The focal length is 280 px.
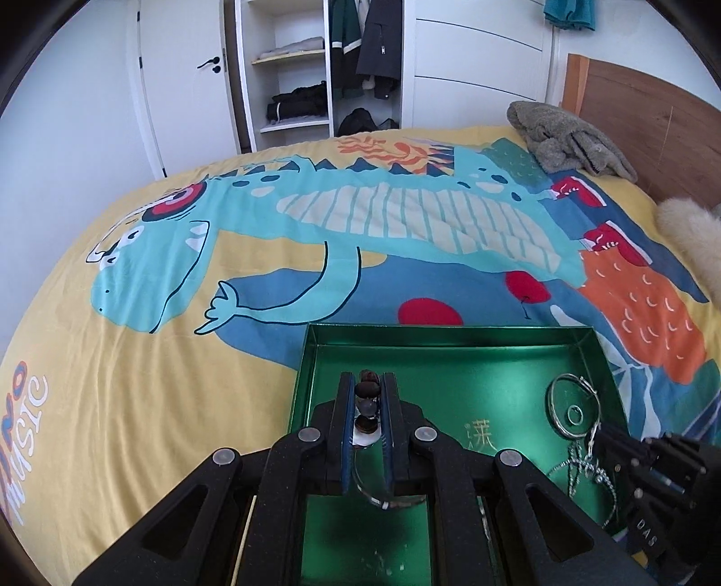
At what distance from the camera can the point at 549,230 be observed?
393 mm

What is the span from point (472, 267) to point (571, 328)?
140 mm

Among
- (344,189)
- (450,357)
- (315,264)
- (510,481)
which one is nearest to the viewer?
(510,481)

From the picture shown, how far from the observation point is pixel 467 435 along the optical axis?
20.0 cm

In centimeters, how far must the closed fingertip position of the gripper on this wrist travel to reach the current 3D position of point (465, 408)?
13.1

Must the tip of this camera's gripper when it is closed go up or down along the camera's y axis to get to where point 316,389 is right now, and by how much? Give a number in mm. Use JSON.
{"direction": "down", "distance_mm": 36}

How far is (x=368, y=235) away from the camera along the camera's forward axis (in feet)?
1.205

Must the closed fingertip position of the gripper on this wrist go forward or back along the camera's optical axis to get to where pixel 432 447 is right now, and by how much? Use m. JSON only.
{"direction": "back", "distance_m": 0.064}

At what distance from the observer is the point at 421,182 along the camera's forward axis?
1.605 ft

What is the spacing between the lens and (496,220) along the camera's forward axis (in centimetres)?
39.5

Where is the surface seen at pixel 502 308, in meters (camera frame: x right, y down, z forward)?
(0.149, 0.001, 0.279)

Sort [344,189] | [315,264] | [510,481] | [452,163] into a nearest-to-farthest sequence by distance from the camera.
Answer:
[510,481] → [315,264] → [344,189] → [452,163]

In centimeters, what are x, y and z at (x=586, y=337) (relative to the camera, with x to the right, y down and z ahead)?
(24.3, 3.4, 23.5)

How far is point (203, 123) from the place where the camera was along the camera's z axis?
126.3 centimetres

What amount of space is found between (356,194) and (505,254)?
0.264m

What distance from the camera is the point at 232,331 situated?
0.869 feet

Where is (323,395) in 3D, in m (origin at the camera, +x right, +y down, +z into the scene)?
(-0.037, 0.075, 0.225)

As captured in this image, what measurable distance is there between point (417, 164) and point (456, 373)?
1.674ft

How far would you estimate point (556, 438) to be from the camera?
18.7cm

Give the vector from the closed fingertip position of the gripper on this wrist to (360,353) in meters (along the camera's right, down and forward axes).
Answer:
(-0.005, 0.007, 0.120)

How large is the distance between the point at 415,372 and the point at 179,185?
2.720 feet

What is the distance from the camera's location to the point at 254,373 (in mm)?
235

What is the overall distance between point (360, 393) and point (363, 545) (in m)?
0.141

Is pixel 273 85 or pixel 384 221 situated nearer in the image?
pixel 384 221

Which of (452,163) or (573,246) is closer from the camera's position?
(573,246)

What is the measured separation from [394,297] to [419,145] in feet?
1.987

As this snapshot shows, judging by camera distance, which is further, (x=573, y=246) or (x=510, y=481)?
(x=573, y=246)
